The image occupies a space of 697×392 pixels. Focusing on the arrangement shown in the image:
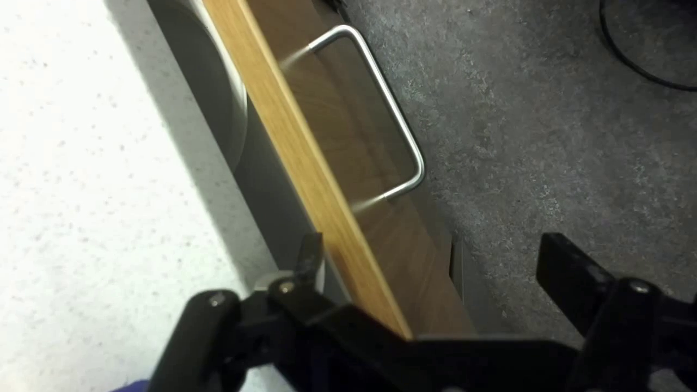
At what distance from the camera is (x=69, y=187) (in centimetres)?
16.4

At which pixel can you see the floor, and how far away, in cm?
(545, 136), 87.5 cm

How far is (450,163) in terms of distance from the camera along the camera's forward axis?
3.060ft

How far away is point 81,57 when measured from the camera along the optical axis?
6.05 inches

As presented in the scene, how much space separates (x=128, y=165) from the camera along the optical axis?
0.154m

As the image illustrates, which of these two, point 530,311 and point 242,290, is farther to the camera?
point 530,311

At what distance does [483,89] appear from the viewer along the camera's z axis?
0.898 meters

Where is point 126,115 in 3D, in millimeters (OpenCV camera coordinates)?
(-85, -31, 152)

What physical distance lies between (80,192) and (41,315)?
0.208ft

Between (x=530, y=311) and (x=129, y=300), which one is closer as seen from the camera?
(x=129, y=300)

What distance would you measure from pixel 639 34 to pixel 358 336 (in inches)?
39.17

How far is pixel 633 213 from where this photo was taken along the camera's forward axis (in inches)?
33.39

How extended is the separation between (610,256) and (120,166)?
979 millimetres

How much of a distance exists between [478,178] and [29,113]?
869 mm

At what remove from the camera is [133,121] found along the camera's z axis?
0.151m

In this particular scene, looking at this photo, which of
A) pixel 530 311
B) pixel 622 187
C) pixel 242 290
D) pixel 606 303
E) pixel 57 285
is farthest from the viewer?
pixel 530 311

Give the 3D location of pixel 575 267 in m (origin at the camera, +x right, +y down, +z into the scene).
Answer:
(0.074, 0.024, 0.132)

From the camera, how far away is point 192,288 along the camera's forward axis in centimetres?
15.5
